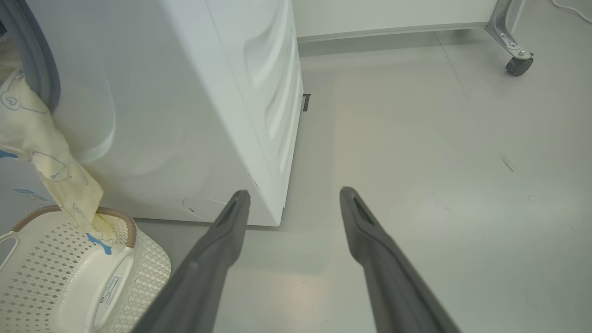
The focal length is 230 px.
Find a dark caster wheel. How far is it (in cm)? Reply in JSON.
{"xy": [517, 66], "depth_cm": 59.0}
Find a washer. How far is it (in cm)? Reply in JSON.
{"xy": [185, 93], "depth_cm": 19.5}
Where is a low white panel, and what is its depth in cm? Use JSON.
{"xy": [393, 14], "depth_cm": 63.6}
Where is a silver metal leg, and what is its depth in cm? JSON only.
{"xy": [502, 23], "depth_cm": 62.8}
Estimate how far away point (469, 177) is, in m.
0.464
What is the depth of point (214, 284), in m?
0.068
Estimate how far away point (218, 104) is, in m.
0.208
